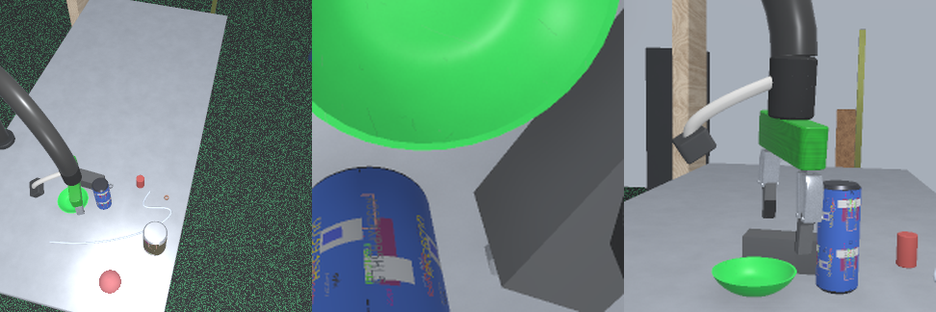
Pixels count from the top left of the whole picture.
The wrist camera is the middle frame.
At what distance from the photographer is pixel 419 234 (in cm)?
20.7

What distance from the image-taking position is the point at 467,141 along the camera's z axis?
196mm

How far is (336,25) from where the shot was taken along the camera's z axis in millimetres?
178

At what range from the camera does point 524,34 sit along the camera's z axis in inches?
7.56

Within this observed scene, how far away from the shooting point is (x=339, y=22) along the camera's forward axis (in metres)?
0.178

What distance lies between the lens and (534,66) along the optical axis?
0.633 ft

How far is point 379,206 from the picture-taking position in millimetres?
206

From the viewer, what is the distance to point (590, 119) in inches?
7.86

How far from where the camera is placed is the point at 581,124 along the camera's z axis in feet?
0.665
